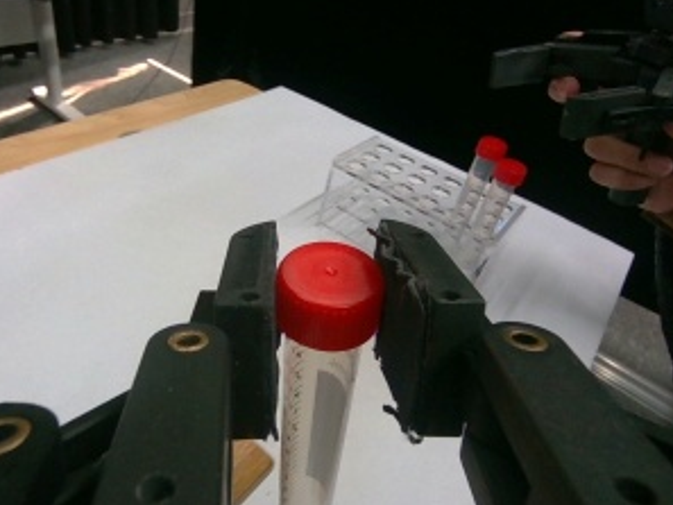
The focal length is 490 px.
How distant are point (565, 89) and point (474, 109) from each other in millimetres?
804

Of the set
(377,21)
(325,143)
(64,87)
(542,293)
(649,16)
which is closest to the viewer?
(649,16)

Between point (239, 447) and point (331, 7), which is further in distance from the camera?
point (331, 7)

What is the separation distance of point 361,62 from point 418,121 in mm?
217

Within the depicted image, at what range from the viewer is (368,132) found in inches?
26.23

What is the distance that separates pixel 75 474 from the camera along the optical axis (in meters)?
0.057

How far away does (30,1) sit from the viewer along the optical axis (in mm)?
1496

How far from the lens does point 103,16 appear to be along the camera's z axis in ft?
7.120

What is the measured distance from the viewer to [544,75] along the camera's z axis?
37.6cm

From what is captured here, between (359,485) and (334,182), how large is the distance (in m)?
0.253

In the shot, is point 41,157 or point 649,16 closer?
point 649,16

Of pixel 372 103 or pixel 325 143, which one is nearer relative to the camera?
pixel 325 143

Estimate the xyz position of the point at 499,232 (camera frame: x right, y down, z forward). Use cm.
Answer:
(12.8, -1.6, 40.9)

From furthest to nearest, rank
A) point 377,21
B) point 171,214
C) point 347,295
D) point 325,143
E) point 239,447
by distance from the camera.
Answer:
1. point 377,21
2. point 325,143
3. point 171,214
4. point 239,447
5. point 347,295

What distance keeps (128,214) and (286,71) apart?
3.721 ft

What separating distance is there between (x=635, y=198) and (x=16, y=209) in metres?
0.490

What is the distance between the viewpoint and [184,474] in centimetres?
4.7

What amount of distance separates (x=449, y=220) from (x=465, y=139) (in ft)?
2.718

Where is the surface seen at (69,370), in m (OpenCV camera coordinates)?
(-0.171, 0.076, 0.297)

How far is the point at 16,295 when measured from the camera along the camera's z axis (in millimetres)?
331

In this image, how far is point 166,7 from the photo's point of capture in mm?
2432

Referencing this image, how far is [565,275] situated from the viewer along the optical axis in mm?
505

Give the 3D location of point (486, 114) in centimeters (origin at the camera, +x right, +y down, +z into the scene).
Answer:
(32.4, -30.4, 111.8)
